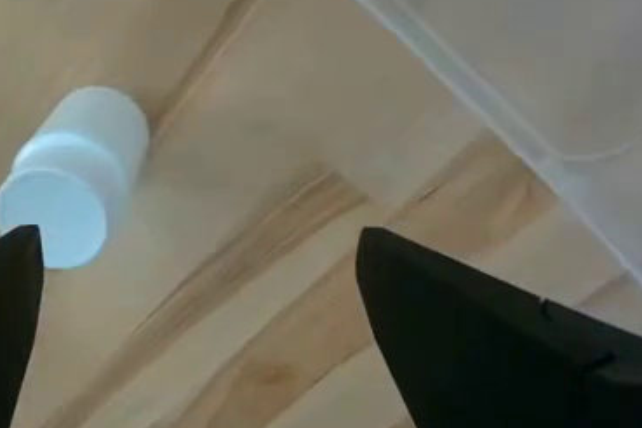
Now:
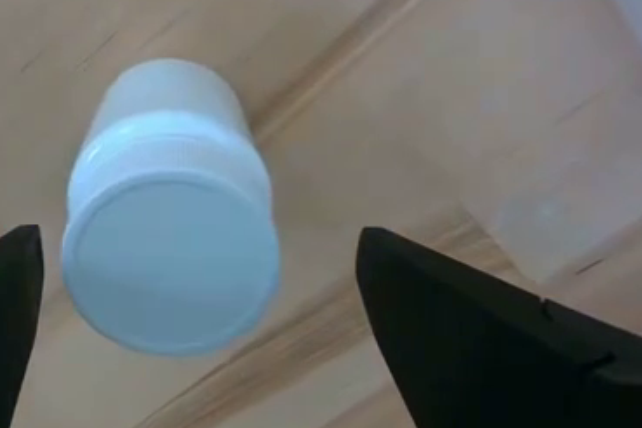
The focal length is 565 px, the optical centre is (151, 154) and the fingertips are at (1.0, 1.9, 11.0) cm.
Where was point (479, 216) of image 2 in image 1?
[335, 165]
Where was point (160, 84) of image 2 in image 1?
[74, 108]
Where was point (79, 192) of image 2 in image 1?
[13, 172]
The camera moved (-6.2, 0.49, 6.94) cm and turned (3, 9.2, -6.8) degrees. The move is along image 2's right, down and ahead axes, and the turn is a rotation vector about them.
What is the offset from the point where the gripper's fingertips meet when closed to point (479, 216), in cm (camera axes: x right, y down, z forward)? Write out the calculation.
Match in image 1: (335, 165)
Lens distortion: small
Without the rotation = (335, 165) rotated by (-3, -9.2, 6.8) degrees = (235, 209)
Disparity in x = 235 − 479 = -244 px
Pixels from centre = 235 − 151 = 84 px
Depth = (focal length × move right − pixels from centre × move ahead) / disparity = (565 × (-6.2) − 84 × 6.94) / (-244) = (-3503 − 582.96) / (-244) = -4085.96 / (-244) = 16.7 cm
Right of the camera = (x − centre x) × depth / focal length = (479 − 151) × 16.7 / 565 = 9.7 cm
Down from the camera = (y − centre y) × depth / focal length = (216 − 154) × 16.7 / 565 = 1.8 cm
From the fingertips = (right, down, depth) − fingertips = (9.7, 1.8, 16.7) − (1.0, 1.9, 11.0) = (8.7, -0.1, 5.7) cm
Between the fingers? no
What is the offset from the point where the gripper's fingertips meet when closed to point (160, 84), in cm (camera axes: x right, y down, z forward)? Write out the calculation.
Match in image 1: (74, 108)
Lens distortion: small
Without the rotation = (74, 108) rotated by (-3, -9.2, 6.8) degrees = (-16, 122)
Disparity in x = -16 − 160 = -176 px
Pixels from centre = -16 − 151 = -167 px
Depth = (focal length × move right − pixels from centre × move ahead) / disparity = (565 × (-6.2) − (-167) × 6.94) / (-176) = (-3503 − (-1158.98)) / (-176) = -2344.02 / (-176) = 13.3 cm
Right of the camera = (x − centre x) × depth / focal length = (160 − 151) × 13.3 / 565 = 0.2 cm
Down from the camera = (y − centre y) × depth / focal length = (84 − 154) × 13.3 / 565 = -1.6 cm
From the fingertips = (right, down, depth) − fingertips = (0.2, -1.6, 13.3) − (1.0, 1.9, 11.0) = (-0.8, -3.5, 2.3) cm
Between the fingers? no
